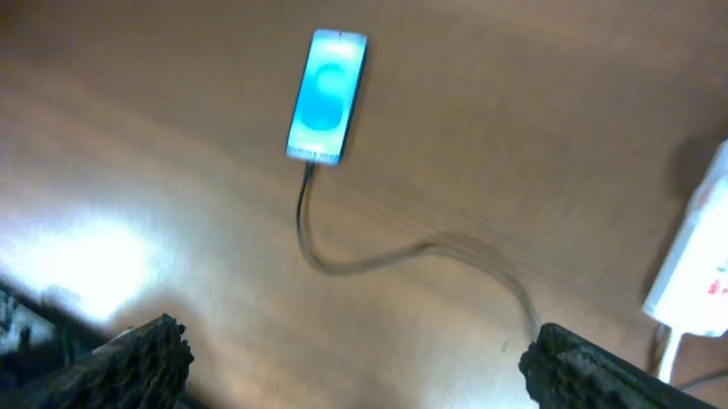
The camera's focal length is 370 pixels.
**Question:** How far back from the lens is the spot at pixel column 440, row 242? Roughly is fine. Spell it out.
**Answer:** forty-four centimetres

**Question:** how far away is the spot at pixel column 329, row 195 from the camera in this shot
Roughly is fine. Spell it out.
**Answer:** forty-seven centimetres

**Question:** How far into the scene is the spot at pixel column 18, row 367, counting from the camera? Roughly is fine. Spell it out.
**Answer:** forty-six centimetres

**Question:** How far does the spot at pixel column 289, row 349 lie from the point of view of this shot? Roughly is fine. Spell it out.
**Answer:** forty-seven centimetres

